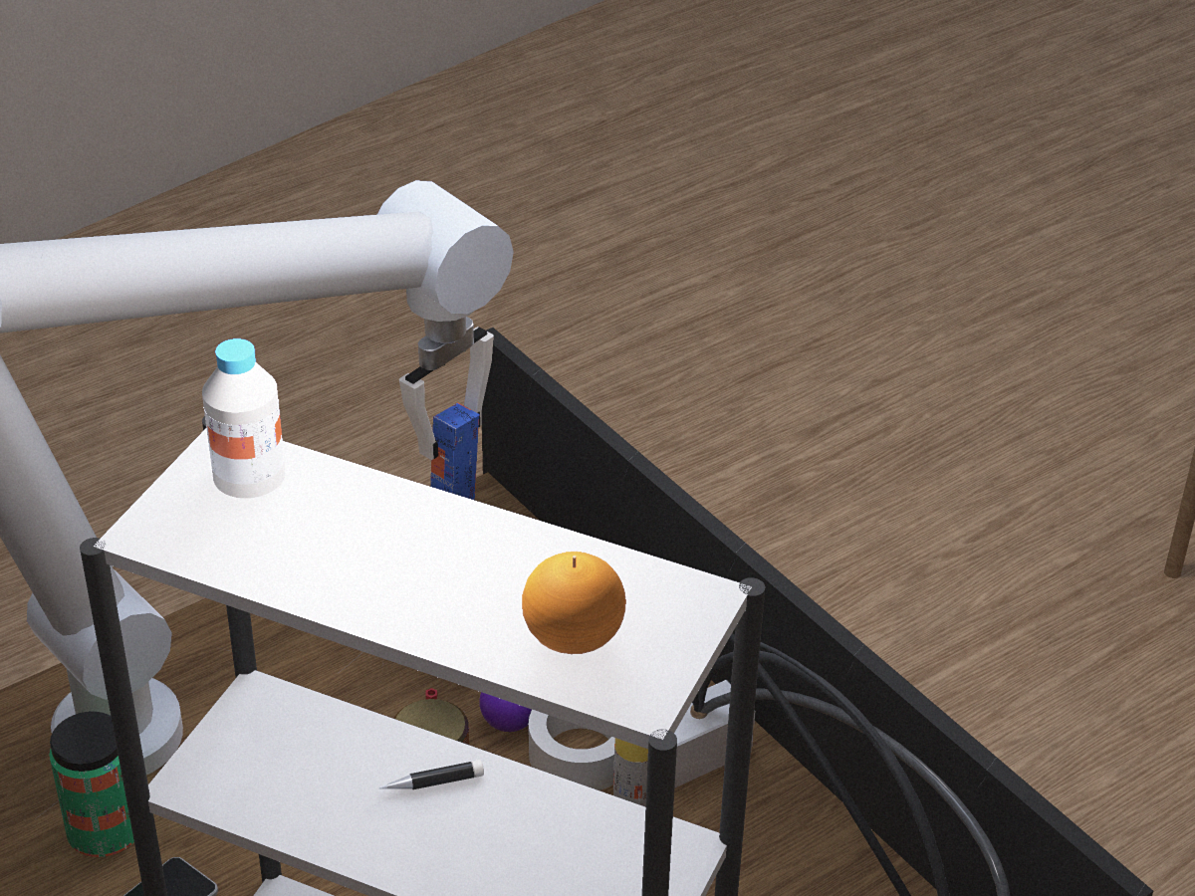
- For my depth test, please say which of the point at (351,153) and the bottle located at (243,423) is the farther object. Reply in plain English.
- Comparing how far the point at (351,153) and the bottle located at (243,423) are from the camera, the farther is the point at (351,153).
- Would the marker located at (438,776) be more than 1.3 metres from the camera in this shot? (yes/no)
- Yes.
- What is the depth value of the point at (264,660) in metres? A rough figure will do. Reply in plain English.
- In camera coordinates, the point at (264,660) has a depth of 2.4 metres.
